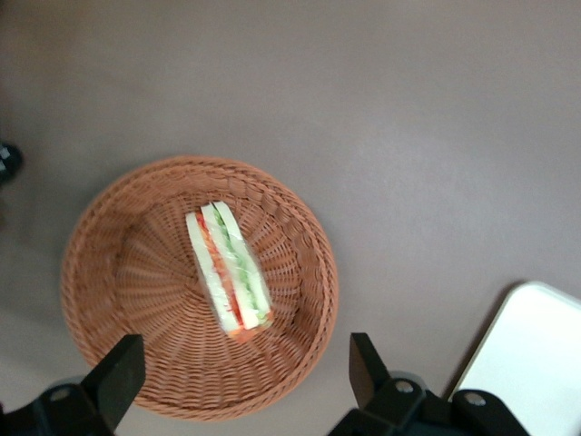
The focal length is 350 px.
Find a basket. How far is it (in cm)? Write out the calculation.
Pixel: (119, 235)
Endpoints: (95, 199), (307, 374)
Span in the image = √((307 − 95)² + (374 − 199)²) = 275 px
Actual span ≈ 29.1 cm
Depth = focal length × actual span / span in the image = 350 × 29.1 / 275 = 37.0 cm
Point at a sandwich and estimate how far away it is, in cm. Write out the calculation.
Pixel: (228, 267)
Endpoints: (203, 281), (254, 259)
Span in the image = √((254 − 203)² + (281 − 259)²) = 56 px
Actual span ≈ 5.1 cm
Depth = focal length × actual span / span in the image = 350 × 5.1 / 56 = 31.9 cm
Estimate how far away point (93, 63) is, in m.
0.392
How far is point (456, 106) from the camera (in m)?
0.414
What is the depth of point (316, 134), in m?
0.411
